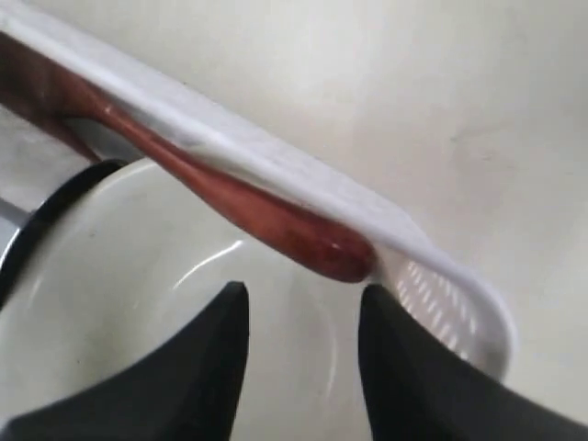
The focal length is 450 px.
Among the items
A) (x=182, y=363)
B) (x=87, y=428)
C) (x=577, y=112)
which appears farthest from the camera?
(x=577, y=112)

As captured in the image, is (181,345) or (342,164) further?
(342,164)

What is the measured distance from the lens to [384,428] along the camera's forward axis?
0.305ft

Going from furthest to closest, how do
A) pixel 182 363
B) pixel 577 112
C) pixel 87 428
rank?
1. pixel 577 112
2. pixel 182 363
3. pixel 87 428

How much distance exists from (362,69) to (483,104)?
46 millimetres

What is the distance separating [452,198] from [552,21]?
69mm

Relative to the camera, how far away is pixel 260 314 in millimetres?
196

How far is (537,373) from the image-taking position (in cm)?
18.0

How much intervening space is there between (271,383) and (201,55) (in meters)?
0.141

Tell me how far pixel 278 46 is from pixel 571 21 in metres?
0.102

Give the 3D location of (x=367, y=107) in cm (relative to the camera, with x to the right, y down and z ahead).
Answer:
(2.9, -3.7, 17.4)

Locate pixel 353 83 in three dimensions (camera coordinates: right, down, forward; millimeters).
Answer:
(23, -46, 173)

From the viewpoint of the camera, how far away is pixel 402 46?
0.168 m

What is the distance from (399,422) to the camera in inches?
3.20

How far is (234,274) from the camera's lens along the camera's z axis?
0.639ft

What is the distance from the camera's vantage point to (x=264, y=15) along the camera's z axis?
17.4 cm

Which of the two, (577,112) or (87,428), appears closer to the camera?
(87,428)

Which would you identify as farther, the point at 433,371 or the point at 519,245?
the point at 519,245

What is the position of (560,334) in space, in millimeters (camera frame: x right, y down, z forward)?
(103, 51, 175)

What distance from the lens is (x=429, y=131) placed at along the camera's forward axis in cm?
17.2

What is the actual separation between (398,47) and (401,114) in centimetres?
2.4

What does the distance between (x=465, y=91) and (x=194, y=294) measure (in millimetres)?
138

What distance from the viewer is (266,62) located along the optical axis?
178 millimetres
